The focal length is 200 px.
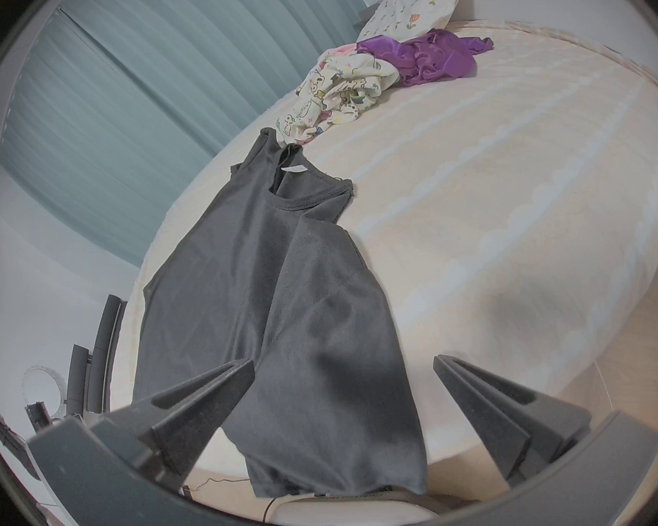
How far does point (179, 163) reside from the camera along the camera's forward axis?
1.294 m

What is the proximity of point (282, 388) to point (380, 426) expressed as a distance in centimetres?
7.0

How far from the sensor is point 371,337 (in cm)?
11.3

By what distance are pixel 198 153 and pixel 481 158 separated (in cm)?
184.0

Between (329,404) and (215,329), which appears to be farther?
(215,329)

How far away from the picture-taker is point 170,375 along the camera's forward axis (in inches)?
8.65

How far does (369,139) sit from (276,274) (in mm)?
202

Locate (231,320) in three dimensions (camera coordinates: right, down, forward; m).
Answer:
(-0.103, 0.060, 0.192)

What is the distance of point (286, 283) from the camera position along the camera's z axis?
6.35 inches

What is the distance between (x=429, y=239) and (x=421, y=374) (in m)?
0.088

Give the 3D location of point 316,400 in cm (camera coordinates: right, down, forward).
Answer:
(-0.9, 8.6, 10.8)

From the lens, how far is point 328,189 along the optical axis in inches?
7.57

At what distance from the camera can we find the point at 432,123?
0.594ft

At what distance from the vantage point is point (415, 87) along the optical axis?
243 mm

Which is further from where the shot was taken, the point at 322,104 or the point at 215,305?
the point at 322,104

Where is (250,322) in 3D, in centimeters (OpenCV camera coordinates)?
(-7.1, 5.3, 16.8)

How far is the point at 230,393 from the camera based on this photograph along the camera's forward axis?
0.068 meters

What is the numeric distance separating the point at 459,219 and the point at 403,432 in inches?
5.43

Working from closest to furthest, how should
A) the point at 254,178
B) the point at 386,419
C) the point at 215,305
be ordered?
the point at 386,419 → the point at 215,305 → the point at 254,178

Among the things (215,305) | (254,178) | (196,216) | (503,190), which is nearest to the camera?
(503,190)

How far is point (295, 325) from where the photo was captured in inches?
5.46

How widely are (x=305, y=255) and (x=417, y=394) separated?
0.124m
